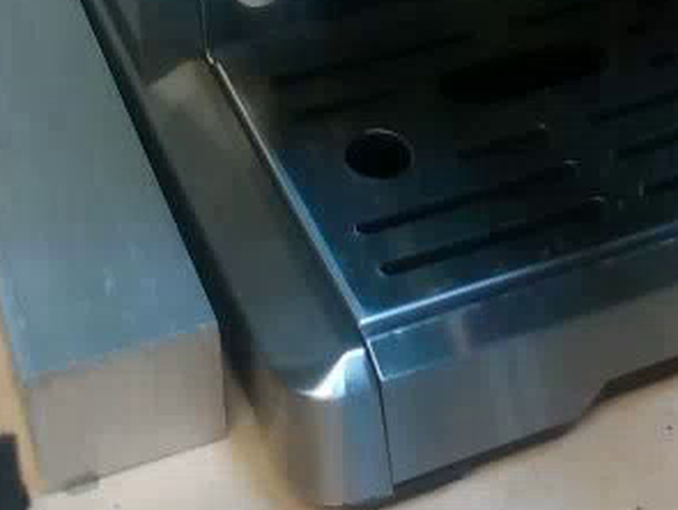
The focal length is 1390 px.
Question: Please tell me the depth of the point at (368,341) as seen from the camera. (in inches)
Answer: 13.6 inches

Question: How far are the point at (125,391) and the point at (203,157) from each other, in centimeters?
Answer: 7.2 centimeters

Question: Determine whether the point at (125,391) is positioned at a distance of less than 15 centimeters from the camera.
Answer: No

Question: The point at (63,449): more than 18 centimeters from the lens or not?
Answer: Yes

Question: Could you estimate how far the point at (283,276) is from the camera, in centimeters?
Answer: 36.1 centimeters

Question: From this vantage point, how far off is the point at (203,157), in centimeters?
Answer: 39.1 centimeters

